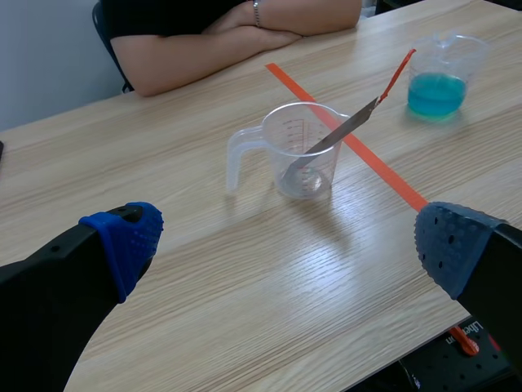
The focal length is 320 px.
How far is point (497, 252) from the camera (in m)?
0.076
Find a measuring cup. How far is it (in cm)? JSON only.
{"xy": [290, 130], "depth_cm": 39.4}
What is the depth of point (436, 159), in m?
0.415
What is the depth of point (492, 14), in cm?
65.9
